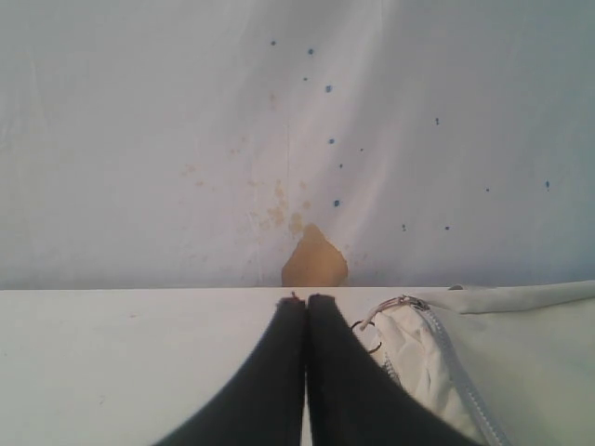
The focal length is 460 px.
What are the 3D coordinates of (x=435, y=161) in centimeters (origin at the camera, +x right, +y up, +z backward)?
(21.9, 6.5, -71.9)

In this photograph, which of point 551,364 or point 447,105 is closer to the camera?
point 551,364

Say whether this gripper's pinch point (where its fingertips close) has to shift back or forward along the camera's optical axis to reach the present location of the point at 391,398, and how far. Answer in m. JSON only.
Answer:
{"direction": "back", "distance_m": 0.047}

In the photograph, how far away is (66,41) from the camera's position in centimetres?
68.5

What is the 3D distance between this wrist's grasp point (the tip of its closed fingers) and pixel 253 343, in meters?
0.490

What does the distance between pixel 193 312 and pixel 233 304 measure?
60mm

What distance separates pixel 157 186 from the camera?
2.433ft

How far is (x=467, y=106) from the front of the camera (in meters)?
0.696

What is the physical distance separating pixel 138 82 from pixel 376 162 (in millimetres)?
387

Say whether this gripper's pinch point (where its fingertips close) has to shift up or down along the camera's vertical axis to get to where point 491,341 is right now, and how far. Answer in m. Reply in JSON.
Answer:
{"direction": "down", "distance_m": 0.074}

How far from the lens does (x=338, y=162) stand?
0.723 meters

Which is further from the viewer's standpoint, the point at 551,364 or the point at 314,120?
the point at 314,120

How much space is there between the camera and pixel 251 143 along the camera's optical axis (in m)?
0.720

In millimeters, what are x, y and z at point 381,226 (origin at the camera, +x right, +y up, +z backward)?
(140, -39, -747)

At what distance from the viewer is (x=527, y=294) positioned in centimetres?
39.6

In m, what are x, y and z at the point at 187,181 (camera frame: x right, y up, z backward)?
(-0.175, 0.034, -0.738)

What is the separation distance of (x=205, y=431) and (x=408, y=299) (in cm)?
32.3

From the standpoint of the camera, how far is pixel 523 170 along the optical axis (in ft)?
2.363

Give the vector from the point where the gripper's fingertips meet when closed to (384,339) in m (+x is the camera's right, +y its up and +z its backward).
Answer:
(0.067, -0.075, -0.238)

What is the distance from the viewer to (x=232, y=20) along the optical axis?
67.7cm

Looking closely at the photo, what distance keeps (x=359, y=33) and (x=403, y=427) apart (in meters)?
0.676

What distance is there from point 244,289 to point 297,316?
0.660 m

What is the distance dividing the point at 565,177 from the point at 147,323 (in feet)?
2.187

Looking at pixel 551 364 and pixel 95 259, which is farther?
pixel 95 259

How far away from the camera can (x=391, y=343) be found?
1.139 ft
